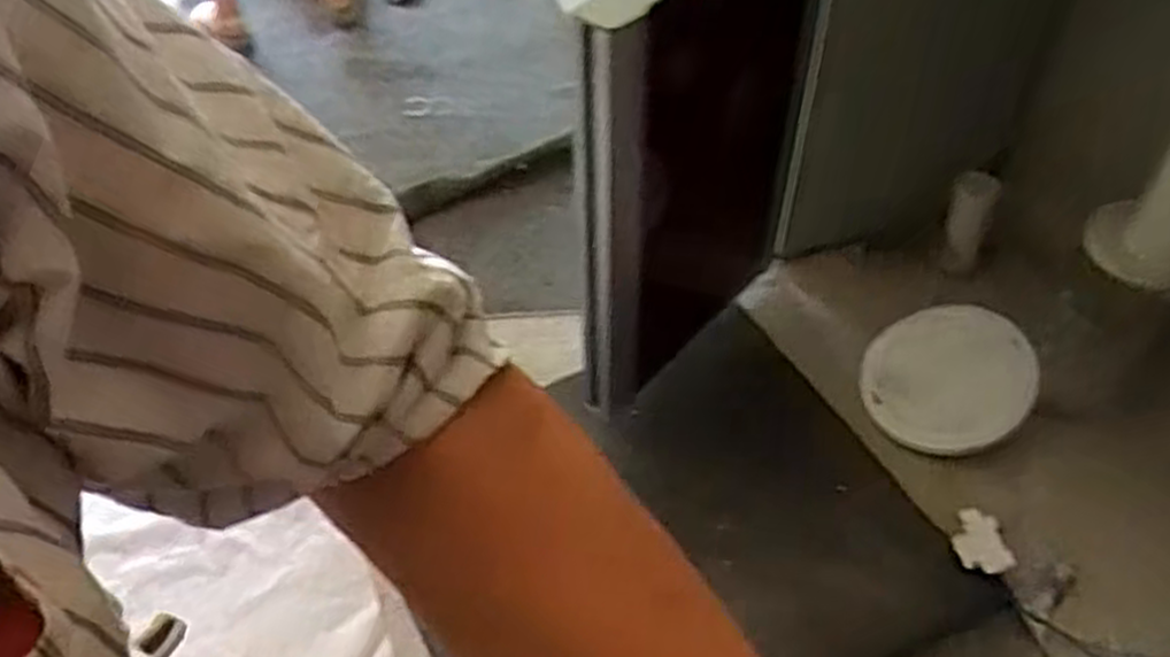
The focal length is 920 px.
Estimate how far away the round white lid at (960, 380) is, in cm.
157.6
